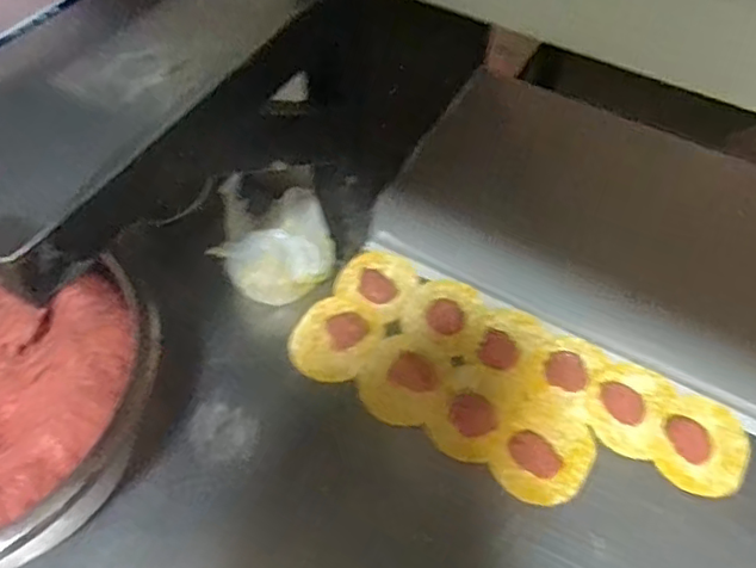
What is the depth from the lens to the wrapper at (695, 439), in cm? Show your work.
Edge pixels: (657, 434), (749, 465)
Physical size parallel to the image plane: about 7.9 cm
Size in the image = sqrt((749 - 657)^2 + (465 - 434)^2) = 97 px
Focal length: about 690 px
Depth = focal length * physical size / size in the image = 690 * 7.9 / 97 = 56.2 cm
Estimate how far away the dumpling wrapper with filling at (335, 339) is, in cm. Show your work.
Edge pixels: (358, 303), (307, 377)
Physical size parallel to the image plane: about 8.2 cm
Size in the image = sqrt((358 - 307)^2 + (377 - 303)^2) = 90 px
Depth = focal length * physical size / size in the image = 690 * 8.2 / 90 = 62.9 cm
